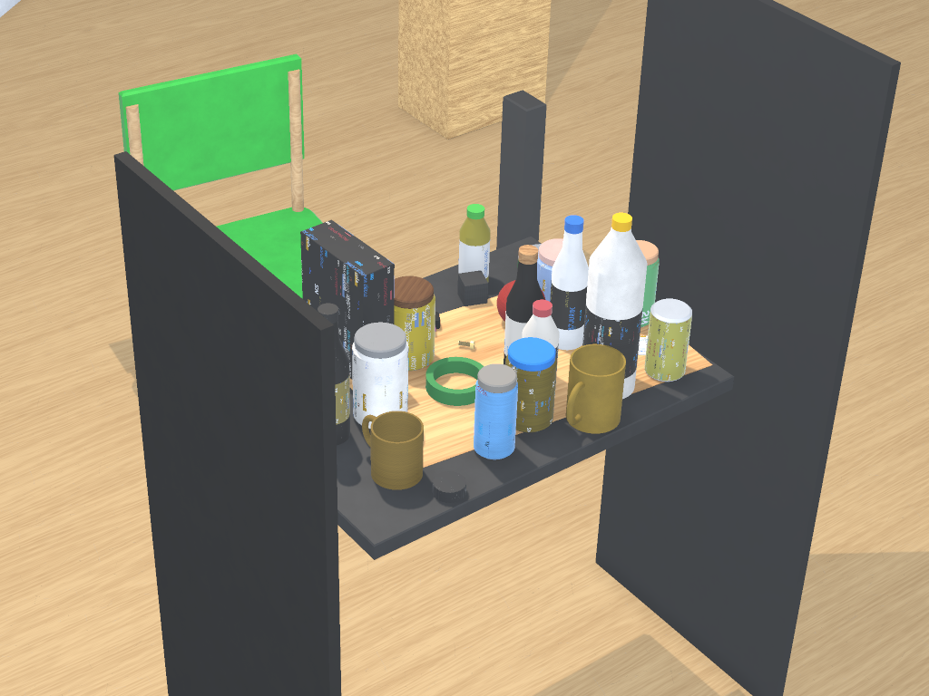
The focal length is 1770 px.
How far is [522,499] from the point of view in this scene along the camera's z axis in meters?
4.024

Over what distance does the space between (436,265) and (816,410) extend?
6.188 ft

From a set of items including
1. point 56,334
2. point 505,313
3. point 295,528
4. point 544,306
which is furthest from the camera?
point 56,334

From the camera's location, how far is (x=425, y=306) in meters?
2.776

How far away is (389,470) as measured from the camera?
257.8cm

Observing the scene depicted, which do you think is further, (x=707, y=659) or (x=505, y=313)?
(x=707, y=659)

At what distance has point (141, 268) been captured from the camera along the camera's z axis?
2619mm

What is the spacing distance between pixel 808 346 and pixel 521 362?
659mm

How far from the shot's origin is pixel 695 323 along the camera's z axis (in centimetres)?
329.1

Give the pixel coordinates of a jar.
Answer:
(379, 371)

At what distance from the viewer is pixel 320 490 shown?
7.775 feet

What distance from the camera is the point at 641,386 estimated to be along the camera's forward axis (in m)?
2.822

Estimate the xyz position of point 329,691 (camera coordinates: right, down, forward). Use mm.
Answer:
(-197, 501, 2580)

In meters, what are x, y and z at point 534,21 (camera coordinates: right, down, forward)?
(0.214, -0.996, 5.379)

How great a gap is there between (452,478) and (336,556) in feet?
0.786

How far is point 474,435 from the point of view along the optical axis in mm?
2661

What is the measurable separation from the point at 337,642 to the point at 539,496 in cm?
154.4

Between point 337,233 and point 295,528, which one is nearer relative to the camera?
point 295,528
